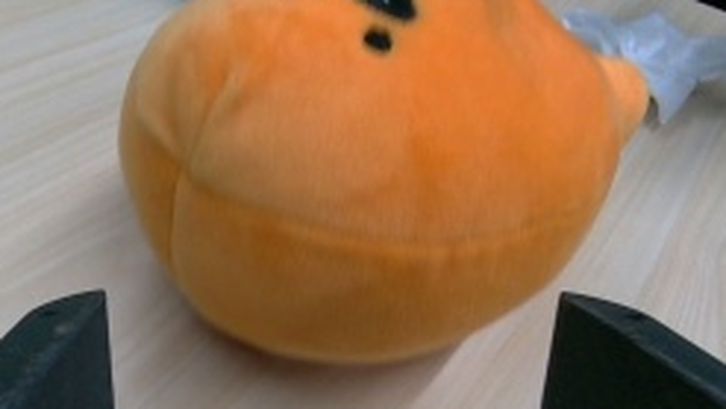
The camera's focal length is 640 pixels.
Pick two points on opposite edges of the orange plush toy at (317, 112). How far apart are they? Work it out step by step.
Actual size: about 10.8 cm
Edge pixels: (183, 8), (540, 286)
Size in pixels = sqrt((540 - 183)^2 + (286 - 8)^2) = 452 px
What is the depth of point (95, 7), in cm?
32.6
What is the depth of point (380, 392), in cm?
19.0
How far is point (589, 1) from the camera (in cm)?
42.3
